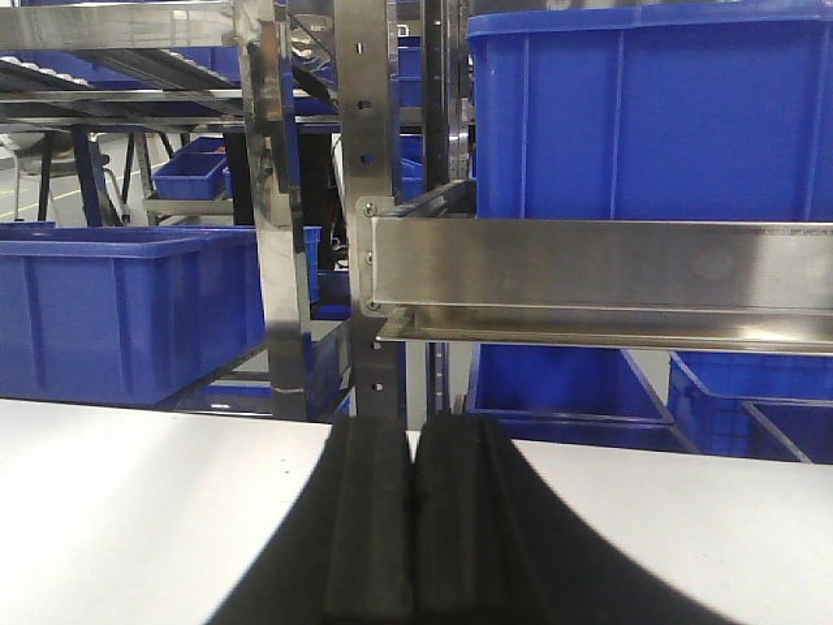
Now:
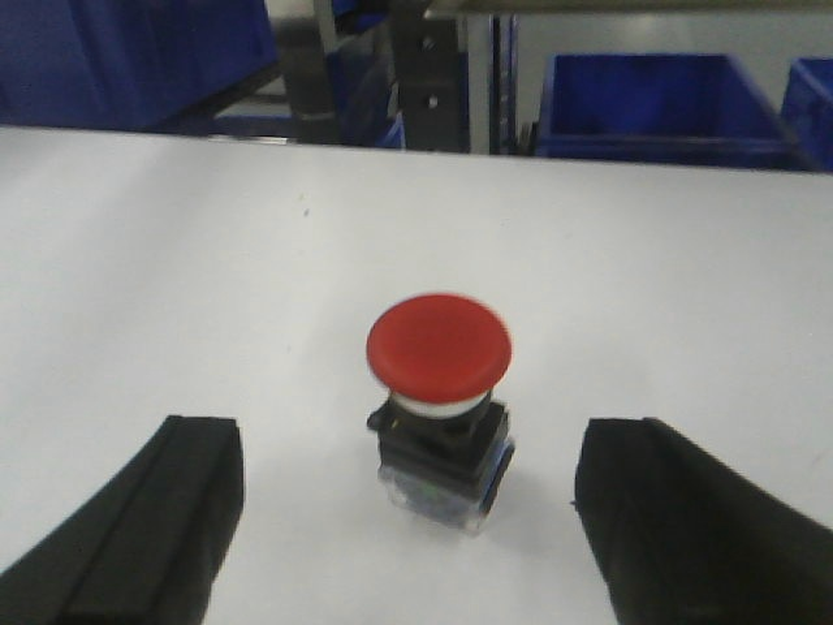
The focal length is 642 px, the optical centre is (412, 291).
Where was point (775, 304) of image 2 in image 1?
hidden
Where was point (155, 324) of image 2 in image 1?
[177, 552]
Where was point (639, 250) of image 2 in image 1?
hidden
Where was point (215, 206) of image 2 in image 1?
[218, 466]
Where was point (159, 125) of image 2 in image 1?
[164, 399]
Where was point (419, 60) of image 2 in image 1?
[370, 358]
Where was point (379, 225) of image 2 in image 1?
hidden
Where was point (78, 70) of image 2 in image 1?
[110, 358]
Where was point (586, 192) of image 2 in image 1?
hidden
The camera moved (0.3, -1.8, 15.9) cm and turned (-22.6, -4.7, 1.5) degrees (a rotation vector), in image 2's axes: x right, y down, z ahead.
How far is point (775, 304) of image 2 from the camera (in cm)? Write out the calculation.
Match in image 1: hidden, so can't triangulate
Estimated depth ≈ 25.1 cm
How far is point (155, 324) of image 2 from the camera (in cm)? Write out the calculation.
Match in image 1: (177, 552)
Lens distortion: small
Without the rotation = (177, 552) rotated by (22.6, 4.7, -1.5) degrees = (254, 287)
Disparity in x = 254 - 155 = 99 px
Pixels from centre = 254 - 412 = -158 px
Depth = (focal length × move right - pixels from centre × move ahead) / disparity = (642 × 0.3 - (-158) × 15.9) / 99 = (192.6 - (-2512.2)) / 99 = 2704.8 / 99 = 27.3 cm
